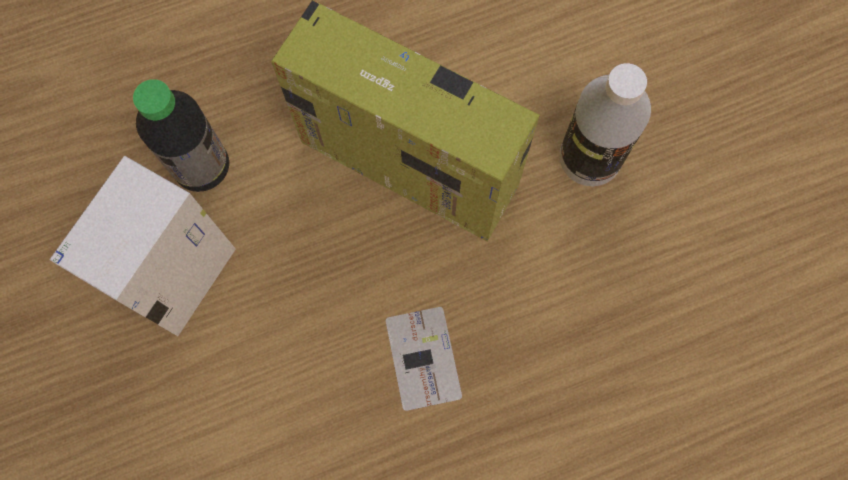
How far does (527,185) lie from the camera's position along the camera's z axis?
32.71 inches

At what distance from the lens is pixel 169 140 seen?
0.721m

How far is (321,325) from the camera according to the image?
79.5 cm

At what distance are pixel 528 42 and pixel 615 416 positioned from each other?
14.77 inches

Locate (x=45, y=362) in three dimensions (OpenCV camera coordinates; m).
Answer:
(-0.344, 0.111, 0.788)

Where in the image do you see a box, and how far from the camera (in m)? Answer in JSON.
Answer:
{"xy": [146, 246], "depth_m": 0.647}

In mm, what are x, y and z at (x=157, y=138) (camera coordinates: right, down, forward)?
(-221, -84, 719)

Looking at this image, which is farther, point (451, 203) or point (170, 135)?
point (451, 203)

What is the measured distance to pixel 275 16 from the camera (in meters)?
0.882

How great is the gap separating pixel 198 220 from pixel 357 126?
150 mm

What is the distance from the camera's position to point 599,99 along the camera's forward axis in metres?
0.705

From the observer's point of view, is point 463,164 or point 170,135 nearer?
point 463,164

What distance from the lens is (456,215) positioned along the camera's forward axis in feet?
2.597

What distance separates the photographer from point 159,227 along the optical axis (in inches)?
25.62

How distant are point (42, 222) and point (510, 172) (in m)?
0.455

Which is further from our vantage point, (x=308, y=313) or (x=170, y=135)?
(x=308, y=313)

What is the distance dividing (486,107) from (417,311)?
218 millimetres

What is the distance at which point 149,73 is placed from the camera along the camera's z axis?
0.866m
